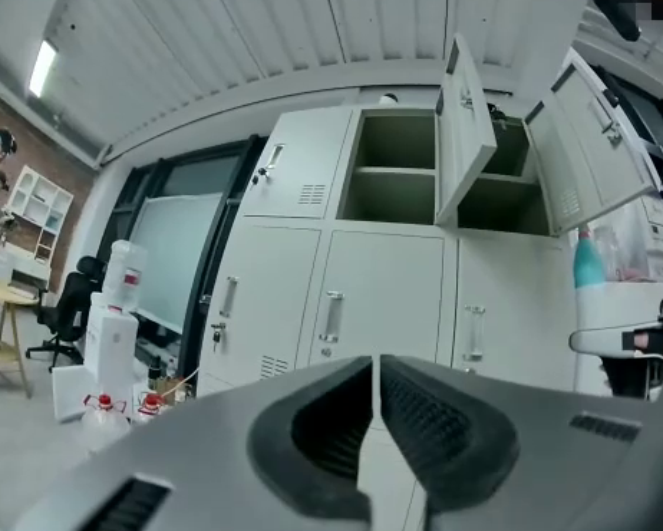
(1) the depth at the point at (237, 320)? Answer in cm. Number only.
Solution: 54
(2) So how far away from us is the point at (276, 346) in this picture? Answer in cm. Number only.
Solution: 49
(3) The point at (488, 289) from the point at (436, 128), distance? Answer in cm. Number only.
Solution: 48
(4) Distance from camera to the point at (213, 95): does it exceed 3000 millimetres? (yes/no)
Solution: No
